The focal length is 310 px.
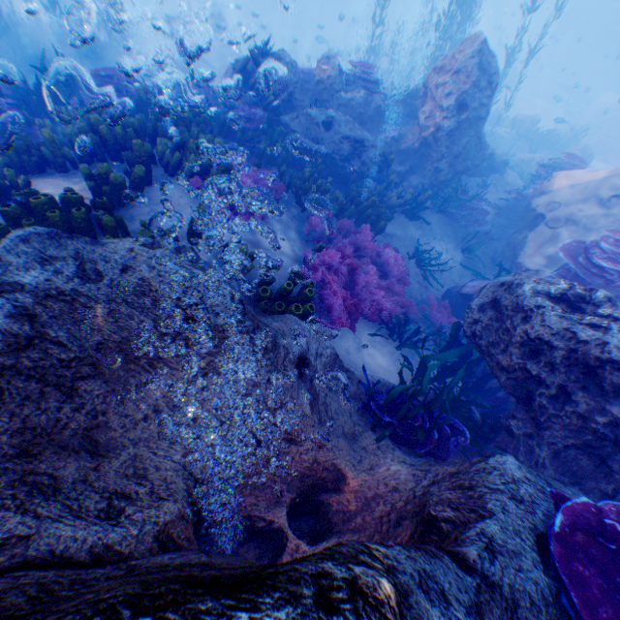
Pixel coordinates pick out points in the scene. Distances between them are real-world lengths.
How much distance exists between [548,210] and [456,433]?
8211 mm

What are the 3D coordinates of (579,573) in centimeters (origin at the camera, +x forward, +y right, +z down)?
(203, 177, 173)

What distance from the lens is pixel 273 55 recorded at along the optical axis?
8.60 m

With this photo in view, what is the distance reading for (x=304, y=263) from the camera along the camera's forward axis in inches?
229

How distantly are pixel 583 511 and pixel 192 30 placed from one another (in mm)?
28307

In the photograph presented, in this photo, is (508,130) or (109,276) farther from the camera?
(508,130)

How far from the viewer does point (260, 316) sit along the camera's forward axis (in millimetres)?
3848

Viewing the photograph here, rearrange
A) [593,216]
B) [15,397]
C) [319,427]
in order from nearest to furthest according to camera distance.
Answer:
[15,397] → [319,427] → [593,216]

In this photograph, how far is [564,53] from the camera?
39.4 meters

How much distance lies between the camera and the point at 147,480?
1.97 m

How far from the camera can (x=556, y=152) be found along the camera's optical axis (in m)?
20.0

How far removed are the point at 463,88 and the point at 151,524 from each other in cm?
1189

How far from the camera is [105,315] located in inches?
83.5

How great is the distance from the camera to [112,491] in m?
1.82

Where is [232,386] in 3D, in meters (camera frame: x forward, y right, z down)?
(2.58, -0.65, 0.63)

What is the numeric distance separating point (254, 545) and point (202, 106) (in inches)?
347

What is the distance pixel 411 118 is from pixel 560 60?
45.4m

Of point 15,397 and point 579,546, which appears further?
point 579,546

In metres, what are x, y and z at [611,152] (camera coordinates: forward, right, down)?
(23.58, 22.95, -11.97)

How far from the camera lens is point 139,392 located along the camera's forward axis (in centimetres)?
224

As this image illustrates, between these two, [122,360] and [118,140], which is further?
[118,140]

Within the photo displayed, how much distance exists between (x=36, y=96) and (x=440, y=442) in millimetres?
10900

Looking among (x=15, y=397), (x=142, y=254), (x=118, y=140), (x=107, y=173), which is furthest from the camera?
(x=118, y=140)
